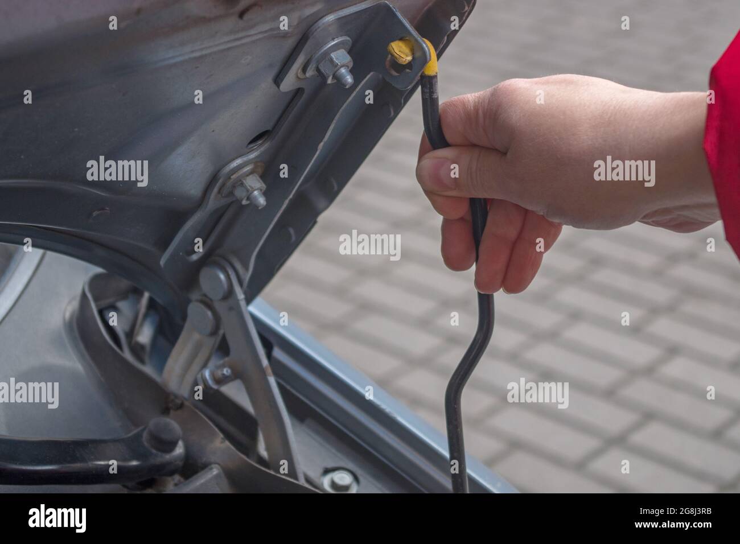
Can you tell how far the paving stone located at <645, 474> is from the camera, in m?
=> Approx. 1.954 m
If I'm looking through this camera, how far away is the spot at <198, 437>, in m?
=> Approx. 1.150 m
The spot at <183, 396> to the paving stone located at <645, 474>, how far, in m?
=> Approx. 0.950 m
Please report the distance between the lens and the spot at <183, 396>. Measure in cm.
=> Approx. 120.1 cm
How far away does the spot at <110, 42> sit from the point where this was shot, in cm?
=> Approx. 88.9 cm
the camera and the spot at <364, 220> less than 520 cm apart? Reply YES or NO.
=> YES
